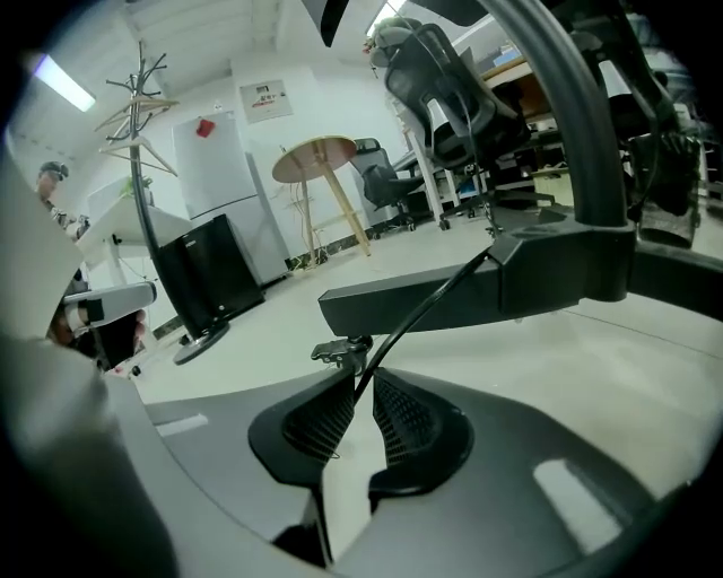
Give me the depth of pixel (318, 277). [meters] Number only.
0.907
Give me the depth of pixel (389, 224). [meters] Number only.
2.114
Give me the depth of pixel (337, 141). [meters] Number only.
0.798
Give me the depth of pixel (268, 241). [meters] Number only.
1.139
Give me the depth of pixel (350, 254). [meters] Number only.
1.250
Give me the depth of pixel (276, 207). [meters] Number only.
1.386
